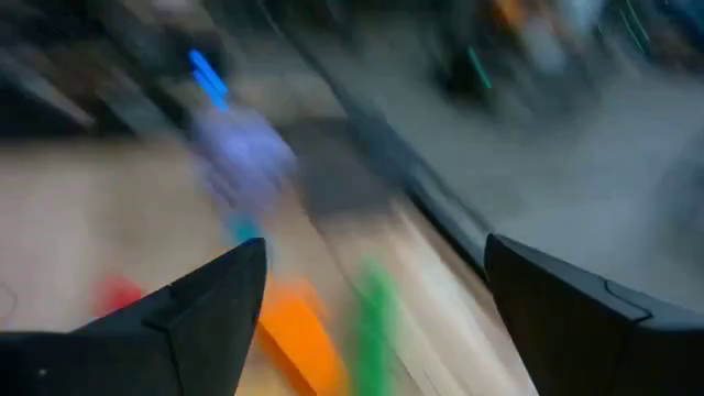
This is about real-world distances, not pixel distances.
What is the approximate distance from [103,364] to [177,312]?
1.8 centimetres

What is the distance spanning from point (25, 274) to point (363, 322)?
0.318 m

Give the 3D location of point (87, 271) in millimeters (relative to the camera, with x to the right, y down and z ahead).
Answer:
(-254, 75, 343)

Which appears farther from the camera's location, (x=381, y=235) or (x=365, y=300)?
(x=381, y=235)

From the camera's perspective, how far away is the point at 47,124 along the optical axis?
27.5 centimetres

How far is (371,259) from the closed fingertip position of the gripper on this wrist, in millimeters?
314

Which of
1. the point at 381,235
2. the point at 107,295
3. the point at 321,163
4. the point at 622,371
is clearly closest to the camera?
the point at 622,371

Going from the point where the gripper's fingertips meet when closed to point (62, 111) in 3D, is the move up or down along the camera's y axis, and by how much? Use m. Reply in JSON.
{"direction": "up", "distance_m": 0.083}

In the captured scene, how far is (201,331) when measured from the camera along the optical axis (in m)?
0.068

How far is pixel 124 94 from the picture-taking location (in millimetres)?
322

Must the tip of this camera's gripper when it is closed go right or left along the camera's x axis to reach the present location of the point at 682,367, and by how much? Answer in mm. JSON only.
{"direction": "right", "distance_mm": 37}

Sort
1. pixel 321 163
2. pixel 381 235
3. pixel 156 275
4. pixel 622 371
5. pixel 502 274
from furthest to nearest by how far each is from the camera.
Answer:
pixel 321 163 > pixel 381 235 > pixel 156 275 > pixel 502 274 > pixel 622 371

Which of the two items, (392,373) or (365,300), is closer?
(392,373)

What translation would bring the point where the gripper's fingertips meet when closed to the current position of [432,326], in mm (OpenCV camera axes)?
(71, 111, 241)

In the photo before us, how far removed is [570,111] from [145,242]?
132.13 inches

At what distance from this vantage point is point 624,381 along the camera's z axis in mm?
60

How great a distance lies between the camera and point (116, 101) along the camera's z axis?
320 mm

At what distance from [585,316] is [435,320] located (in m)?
0.309

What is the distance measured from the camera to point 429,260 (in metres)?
0.430

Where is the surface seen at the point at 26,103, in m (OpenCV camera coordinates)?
(-0.238, -0.067, 0.261)

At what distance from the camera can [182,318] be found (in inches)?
2.43

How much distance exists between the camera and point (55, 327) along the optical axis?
291 mm

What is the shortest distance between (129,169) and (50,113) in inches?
9.42

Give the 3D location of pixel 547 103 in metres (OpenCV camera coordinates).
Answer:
(1.606, -0.734, 2.884)

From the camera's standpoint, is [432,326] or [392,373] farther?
[432,326]

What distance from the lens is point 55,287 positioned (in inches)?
12.67

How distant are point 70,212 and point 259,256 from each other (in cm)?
43.0
